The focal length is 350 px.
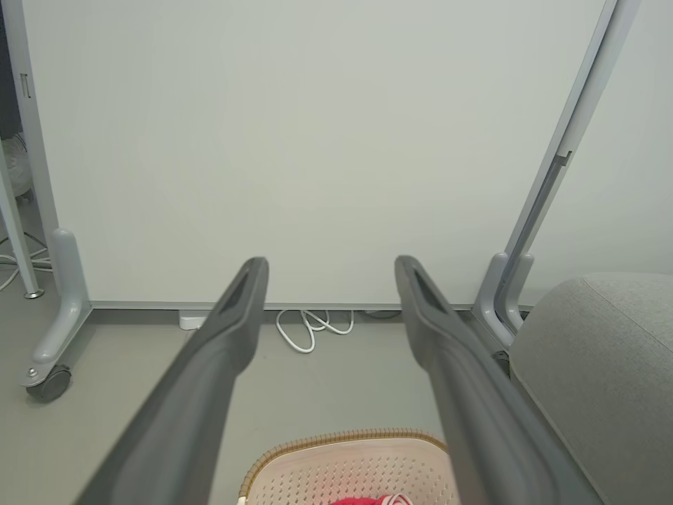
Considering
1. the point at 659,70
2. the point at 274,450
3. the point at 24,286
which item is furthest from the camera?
the point at 24,286

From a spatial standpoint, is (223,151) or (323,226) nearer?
(223,151)

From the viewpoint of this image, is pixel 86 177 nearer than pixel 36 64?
No

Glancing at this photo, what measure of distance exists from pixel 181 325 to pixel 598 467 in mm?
806

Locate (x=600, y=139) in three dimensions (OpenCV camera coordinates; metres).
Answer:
(0.583, -0.248, 0.721)

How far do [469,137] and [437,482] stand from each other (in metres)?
0.600

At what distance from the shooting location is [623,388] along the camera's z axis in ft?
1.468

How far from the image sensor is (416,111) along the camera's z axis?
2.071 feet

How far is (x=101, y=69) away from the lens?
1.696ft

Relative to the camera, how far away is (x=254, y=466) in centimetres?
39.7

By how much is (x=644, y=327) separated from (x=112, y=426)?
83.6 cm

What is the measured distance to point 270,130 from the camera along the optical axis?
0.605 metres

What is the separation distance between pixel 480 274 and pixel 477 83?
1.494ft

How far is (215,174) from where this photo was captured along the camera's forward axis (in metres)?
0.629

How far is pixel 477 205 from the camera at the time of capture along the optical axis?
75.8 centimetres

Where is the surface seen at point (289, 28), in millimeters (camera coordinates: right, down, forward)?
(-75, -358, 531)

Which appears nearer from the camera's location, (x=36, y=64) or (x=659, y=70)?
(x=36, y=64)

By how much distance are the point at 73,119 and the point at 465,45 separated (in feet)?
2.228

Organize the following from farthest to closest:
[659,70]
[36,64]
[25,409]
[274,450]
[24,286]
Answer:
[24,286]
[659,70]
[25,409]
[36,64]
[274,450]

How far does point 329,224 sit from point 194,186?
0.270 metres

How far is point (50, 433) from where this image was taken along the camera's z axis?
21.60 inches

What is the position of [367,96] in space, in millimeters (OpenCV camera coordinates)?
(57, -281, 604)

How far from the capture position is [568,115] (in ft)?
2.255
